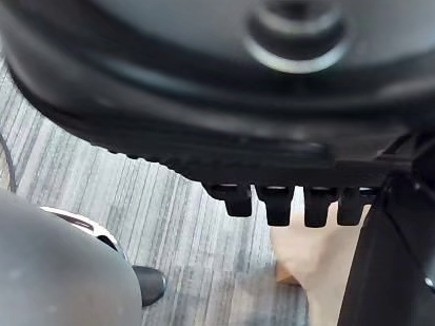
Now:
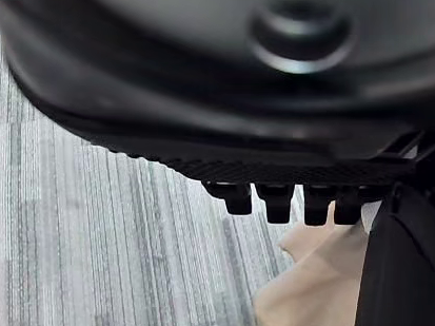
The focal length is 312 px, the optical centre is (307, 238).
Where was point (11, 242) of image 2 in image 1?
hidden
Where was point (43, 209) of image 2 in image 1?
hidden
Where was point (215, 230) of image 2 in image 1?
hidden
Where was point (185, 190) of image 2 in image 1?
hidden
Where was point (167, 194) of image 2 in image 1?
hidden
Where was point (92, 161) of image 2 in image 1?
hidden
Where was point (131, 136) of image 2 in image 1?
on the gripper
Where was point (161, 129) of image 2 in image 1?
on the gripper
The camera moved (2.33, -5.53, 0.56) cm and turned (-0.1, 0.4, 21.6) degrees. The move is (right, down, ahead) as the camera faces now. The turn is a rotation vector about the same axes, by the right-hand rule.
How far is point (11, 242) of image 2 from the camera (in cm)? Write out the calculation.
Same point in image 1: hidden, so can't triangulate
Estimated depth ≈ 52.4 cm
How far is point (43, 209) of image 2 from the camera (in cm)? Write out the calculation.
Same point in image 1: hidden, so can't triangulate
Estimated depth ≈ 54.7 cm
